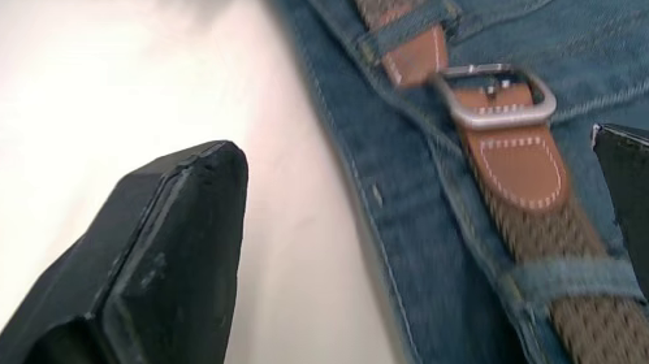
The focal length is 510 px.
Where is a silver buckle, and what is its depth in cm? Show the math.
Pixel: (524, 116)
Edges: (445, 99), (551, 93)
Size in pixels = √((551 - 445)² + (99 - 93)²) = 106 px
Real size ≈ 3.9 cm
Distance = focal length × real size / size in pixels = 510 × 3.9 / 106 = 18.8 cm
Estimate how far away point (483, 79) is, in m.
0.20
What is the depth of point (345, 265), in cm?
16.9
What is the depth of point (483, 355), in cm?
14.3
